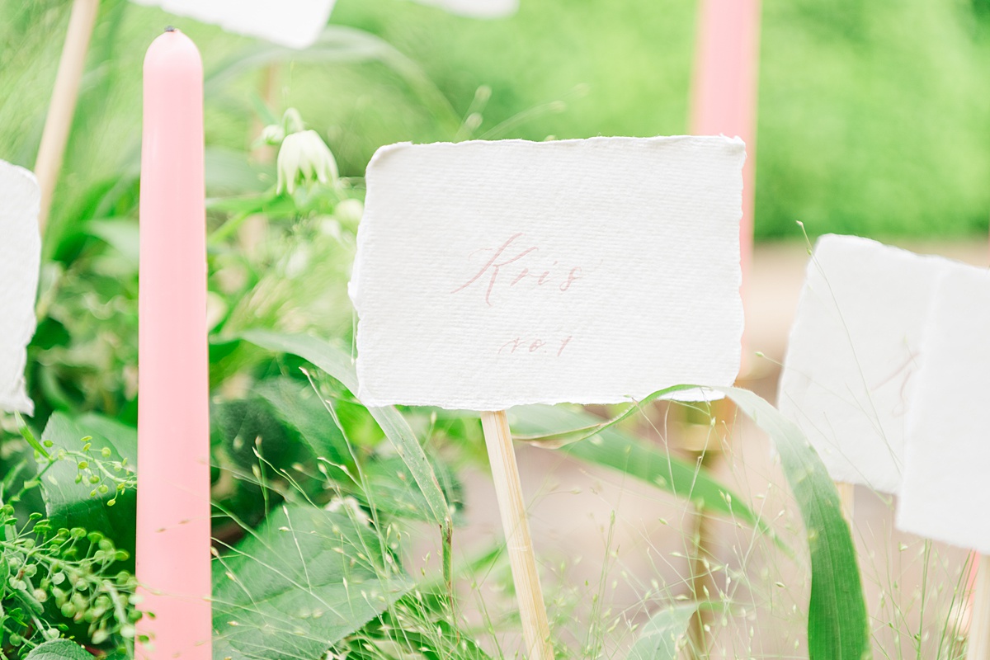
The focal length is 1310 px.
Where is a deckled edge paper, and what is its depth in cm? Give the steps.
Location: (554, 234)
Opposite edges: (350, 291), (738, 249)
Apparent size = √((738 - 350)² + (291 - 249)²) = 390 px
Actual size ≈ 10.5 cm
Distance = focal length × actual size / apparent size = 1310 × 10.5 / 390 = 35.3 cm
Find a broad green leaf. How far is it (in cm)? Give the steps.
Location: (633, 459)
Opposite edges: (514, 407), (773, 535)
Apparent size = √((773 - 514)² + (535 - 407)²) = 289 px
Actual size ≈ 9.0 cm
Distance = focal length × actual size / apparent size = 1310 × 9.0 / 289 = 40.8 cm
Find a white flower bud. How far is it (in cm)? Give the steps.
Location: (305, 162)
Opposite edges: (277, 168), (332, 153)
Apparent size = √((332 - 277)² + (168 - 153)²) = 57 px
Actual size ≈ 1.8 cm
Distance = focal length × actual size / apparent size = 1310 × 1.8 / 57 = 41.4 cm
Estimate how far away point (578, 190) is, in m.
0.351
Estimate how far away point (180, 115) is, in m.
0.349
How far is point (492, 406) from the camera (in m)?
0.350
